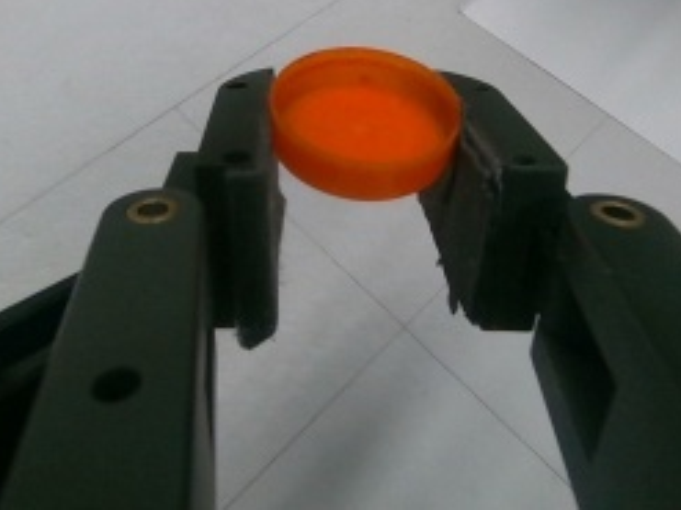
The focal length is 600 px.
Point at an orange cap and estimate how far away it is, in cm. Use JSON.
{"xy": [362, 122], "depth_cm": 10.1}
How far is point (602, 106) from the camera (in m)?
0.186
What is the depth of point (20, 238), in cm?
15.5
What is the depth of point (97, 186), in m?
0.165
